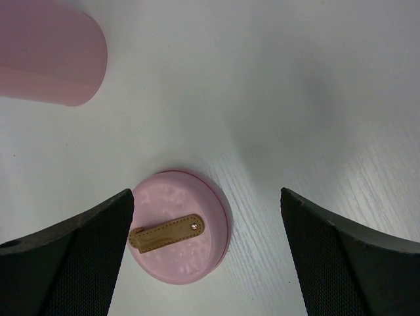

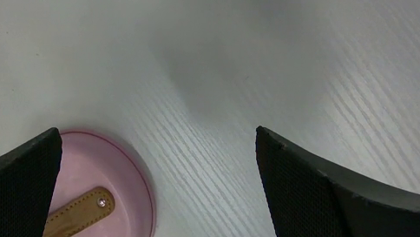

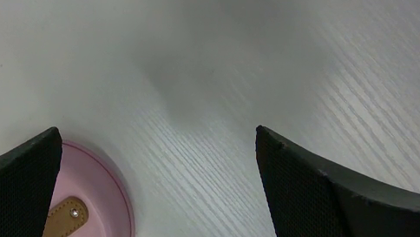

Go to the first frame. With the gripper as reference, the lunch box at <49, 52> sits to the left.
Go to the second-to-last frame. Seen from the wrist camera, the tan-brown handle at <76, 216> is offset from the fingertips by 52 millimetres to the left.
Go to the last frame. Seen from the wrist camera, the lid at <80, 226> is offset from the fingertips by 47 millimetres to the left.
